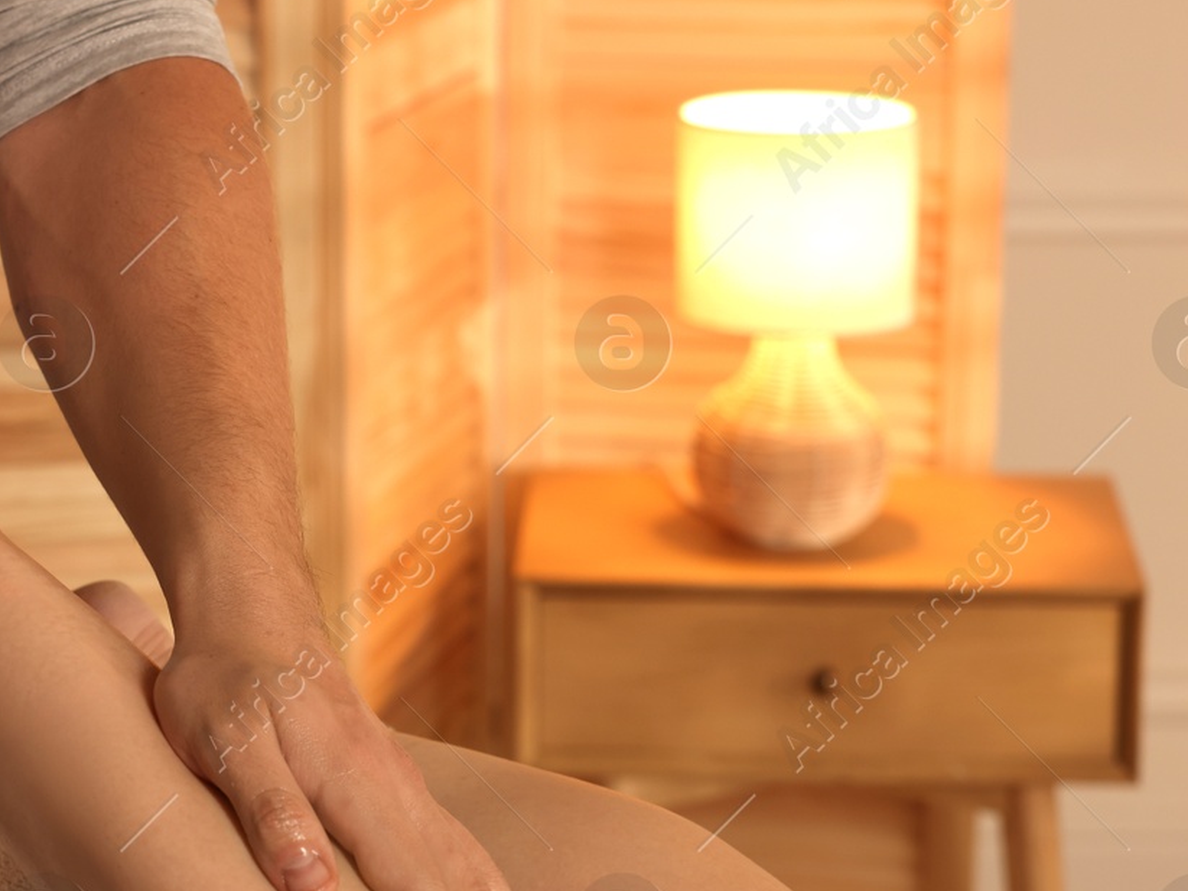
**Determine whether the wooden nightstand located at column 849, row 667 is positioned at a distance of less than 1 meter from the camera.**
no

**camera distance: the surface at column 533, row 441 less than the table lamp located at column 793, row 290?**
no

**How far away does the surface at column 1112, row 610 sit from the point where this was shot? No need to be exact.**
~234 centimeters

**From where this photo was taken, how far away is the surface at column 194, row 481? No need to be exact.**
~135 centimeters

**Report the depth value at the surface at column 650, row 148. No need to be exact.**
~266 centimeters

